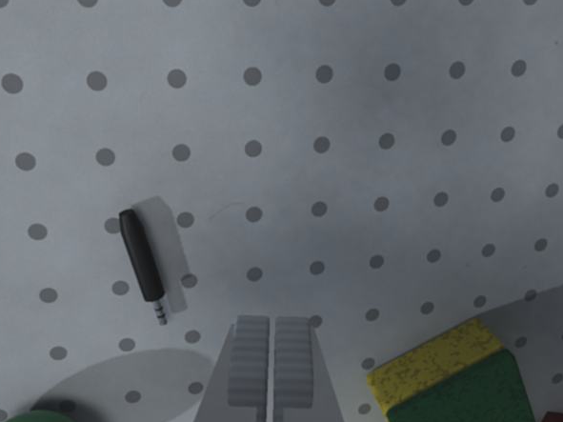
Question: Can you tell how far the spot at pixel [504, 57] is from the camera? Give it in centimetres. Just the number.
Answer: 22.7

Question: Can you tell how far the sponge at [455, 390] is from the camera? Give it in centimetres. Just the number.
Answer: 24.6

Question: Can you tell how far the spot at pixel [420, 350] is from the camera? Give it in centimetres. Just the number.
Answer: 26.9

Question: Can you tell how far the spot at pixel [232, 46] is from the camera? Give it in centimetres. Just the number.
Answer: 20.1

